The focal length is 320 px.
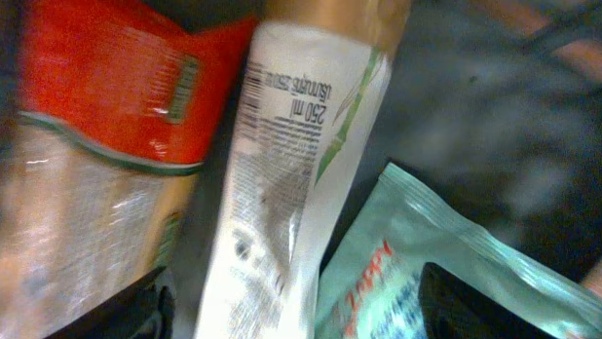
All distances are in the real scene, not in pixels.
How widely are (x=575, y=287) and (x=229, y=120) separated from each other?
0.15 m

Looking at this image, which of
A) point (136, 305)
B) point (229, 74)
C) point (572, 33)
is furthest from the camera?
point (229, 74)

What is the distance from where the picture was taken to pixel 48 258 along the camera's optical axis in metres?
0.13

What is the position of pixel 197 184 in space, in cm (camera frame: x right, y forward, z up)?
(-5.2, 15.9, -0.8)

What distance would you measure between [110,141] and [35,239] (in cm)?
6.1

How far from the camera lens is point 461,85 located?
4.87 inches

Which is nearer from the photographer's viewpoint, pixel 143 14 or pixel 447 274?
pixel 447 274

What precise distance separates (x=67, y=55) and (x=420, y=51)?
0.13 metres

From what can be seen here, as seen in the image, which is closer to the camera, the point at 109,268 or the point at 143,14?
the point at 143,14

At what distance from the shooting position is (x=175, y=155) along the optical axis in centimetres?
12.3

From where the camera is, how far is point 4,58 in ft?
0.40

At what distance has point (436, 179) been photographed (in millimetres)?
132

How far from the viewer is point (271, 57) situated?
0.314 ft

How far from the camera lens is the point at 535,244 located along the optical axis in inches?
4.91

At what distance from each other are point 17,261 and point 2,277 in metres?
0.02

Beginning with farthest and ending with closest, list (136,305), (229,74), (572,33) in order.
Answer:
(229,74) → (572,33) → (136,305)

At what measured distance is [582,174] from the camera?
0.12 m

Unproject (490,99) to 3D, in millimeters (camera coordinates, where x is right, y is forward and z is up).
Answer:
(73, 122, 27)

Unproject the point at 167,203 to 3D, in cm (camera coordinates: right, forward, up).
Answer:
(-5.6, 13.1, -1.4)

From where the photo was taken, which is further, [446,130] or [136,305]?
[446,130]

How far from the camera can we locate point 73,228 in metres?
0.12

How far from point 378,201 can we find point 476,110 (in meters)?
0.05

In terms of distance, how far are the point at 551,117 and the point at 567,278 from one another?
2.42 inches
